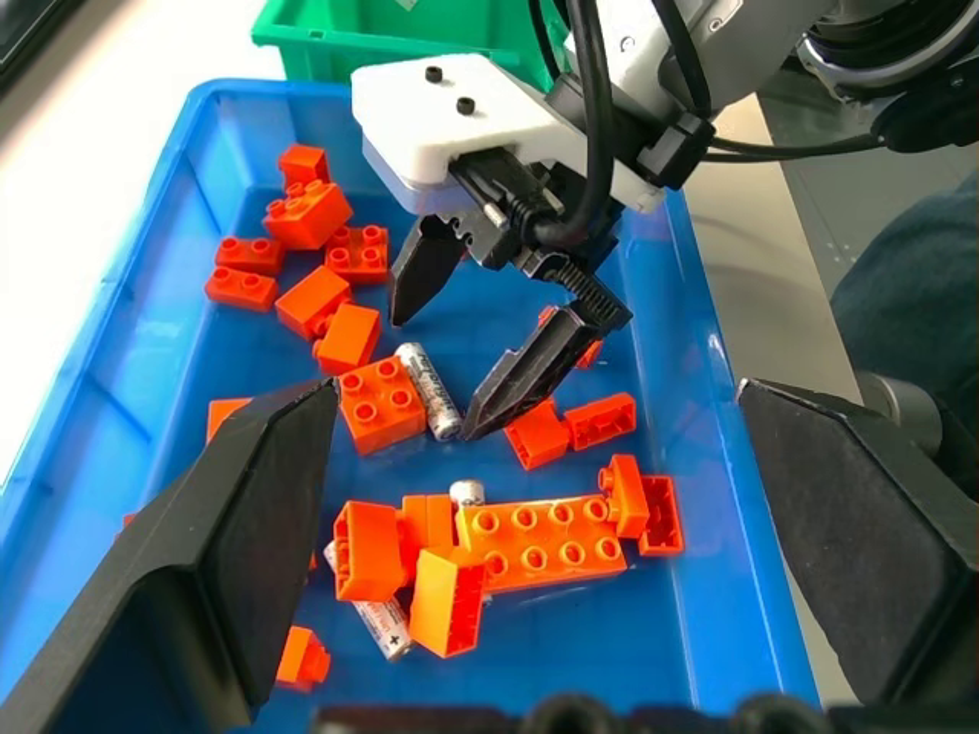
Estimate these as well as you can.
> Which side of the image would the blue bin at (695, 627) move toward on its way to the orange brick at (383, 409), the left or the right? Return JSON.
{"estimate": "left"}
> The silver battery is fixed in place; which horizontal direction should the blue bin at (695, 627) be shifted to reach it? Return JSON.
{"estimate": "left"}
> Would the robot find the orange brick at (383, 409) narrow enough for its fingers, which open to 1.4 cm? Return JSON.
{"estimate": false}
> Starting at the orange brick at (383, 409) in the picture, would you move down or up to reach the blue bin at (695, 627)? Return JSON.
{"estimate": "down"}
> The blue bin at (695, 627) remains still. In the picture, must the silver battery travel down or up to get to it? Return JSON.
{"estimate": "down"}
